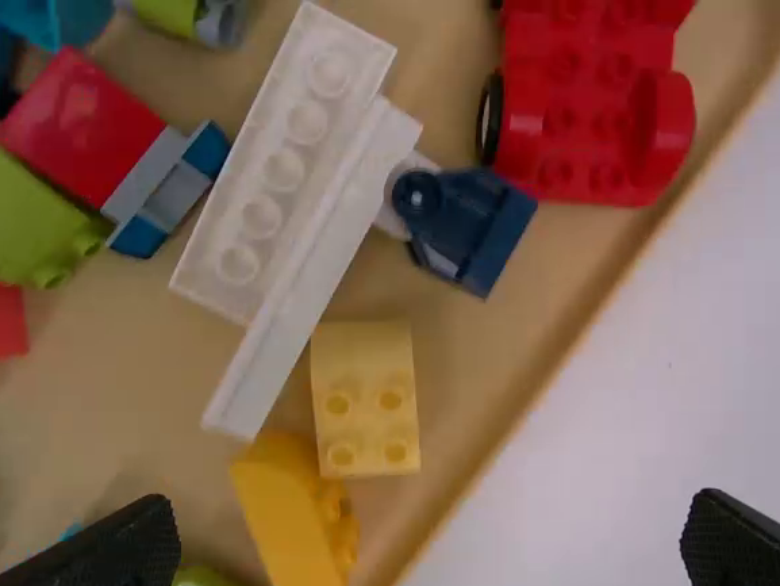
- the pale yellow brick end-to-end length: 4.9 cm
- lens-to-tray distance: 18.5 cm
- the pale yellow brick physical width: 3.2 cm
